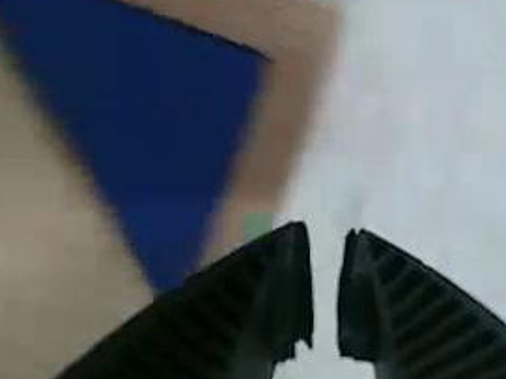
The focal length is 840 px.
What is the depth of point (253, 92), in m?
0.132
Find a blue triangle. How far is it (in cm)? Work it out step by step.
Location: (148, 94)
Endpoints: (57, 124), (204, 34)
Size in pixels = √((204 − 57)² + (124 − 34)²) = 172 px
Physical size ≈ 2.7 cm
Distance = focal length × physical size ÷ size in pixels = 840 × 2.7 ÷ 172 = 13.2 cm
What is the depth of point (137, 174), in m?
0.134
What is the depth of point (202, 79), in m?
0.130
